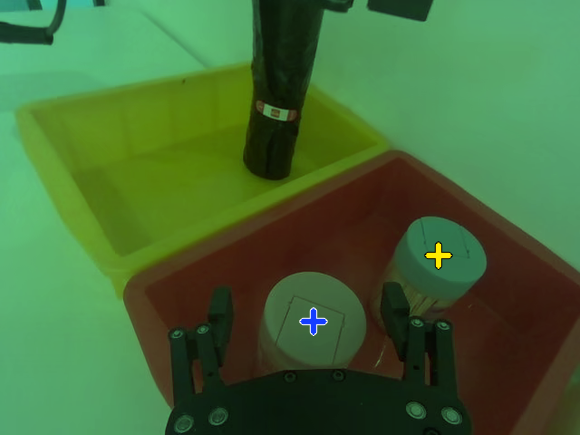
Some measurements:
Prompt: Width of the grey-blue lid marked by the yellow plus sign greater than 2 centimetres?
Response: yes

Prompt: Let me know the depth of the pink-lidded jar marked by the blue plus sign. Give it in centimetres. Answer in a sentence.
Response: The pink-lidded jar marked by the blue plus sign lies at roughly 16.0 centimetres from the camera.

